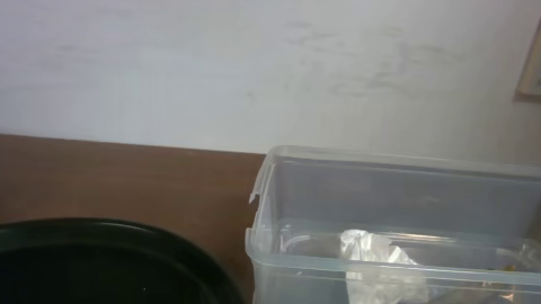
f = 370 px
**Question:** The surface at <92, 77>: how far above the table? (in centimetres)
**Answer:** It's 10.7 cm up.

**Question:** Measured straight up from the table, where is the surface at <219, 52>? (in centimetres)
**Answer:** It's 15.9 cm up.

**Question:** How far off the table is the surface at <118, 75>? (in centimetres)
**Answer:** It's 11.4 cm up.

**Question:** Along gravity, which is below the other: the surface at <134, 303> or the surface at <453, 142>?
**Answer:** The surface at <134, 303> is lower.

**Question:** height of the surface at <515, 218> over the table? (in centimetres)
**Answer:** Its height is 3.9 cm.

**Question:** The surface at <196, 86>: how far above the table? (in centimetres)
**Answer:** Its height is 10.6 cm.

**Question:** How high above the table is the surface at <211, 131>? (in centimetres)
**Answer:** It's 3.4 cm up.

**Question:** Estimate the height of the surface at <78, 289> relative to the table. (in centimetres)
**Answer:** It's 0.0 cm up.

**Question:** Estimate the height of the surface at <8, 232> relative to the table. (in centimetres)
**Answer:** It's 1.5 cm up.

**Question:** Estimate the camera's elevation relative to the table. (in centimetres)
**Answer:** It's 23.9 cm up.

